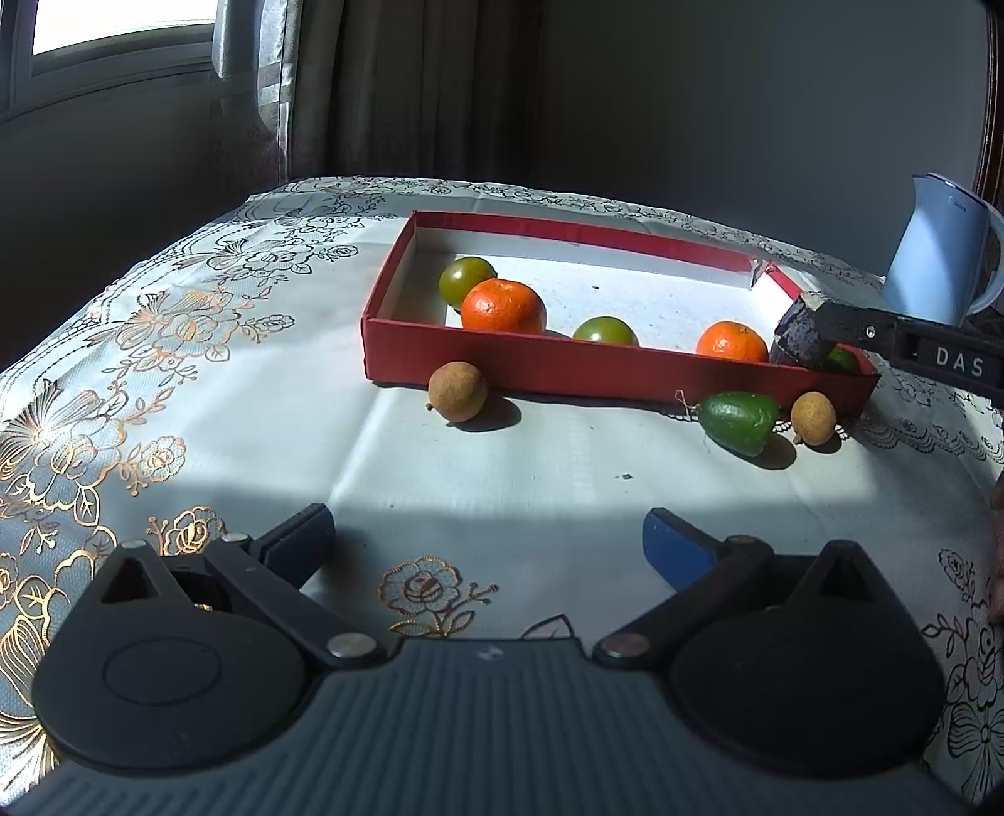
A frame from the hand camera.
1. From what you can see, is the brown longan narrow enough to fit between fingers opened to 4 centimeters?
Yep
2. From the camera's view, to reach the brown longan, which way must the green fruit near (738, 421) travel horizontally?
Left
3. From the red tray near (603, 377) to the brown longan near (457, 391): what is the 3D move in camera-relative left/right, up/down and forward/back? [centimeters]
Left by 6.5 centimeters, down by 0.7 centimeters, back by 2.1 centimeters
